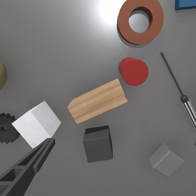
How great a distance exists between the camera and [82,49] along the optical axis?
24.3cm

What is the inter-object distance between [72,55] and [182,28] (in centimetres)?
16.8

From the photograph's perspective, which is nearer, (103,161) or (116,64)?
(116,64)

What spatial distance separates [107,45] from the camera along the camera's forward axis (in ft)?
0.784

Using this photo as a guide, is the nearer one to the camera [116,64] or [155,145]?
[116,64]

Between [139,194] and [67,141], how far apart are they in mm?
182

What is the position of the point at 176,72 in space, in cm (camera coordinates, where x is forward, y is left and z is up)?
(24.4, -12.4, 4.1)

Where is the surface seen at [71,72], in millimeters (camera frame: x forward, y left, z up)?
(254, 41, 40)

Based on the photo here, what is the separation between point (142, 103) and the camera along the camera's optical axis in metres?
0.261

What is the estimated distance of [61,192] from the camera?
1.062 ft

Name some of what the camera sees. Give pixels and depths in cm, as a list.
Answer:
- cube (98, 144): 24.2 cm
- block (97, 101): 22.2 cm
- cylinder (133, 71): 18.5 cm
- screwdriver (186, 103): 24.6 cm

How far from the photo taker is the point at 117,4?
0.732ft

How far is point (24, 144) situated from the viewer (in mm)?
296

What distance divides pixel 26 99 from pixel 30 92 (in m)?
0.015

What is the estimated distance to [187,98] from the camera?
0.804ft

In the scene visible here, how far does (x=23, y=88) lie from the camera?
0.874ft

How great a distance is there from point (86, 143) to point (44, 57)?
0.146m
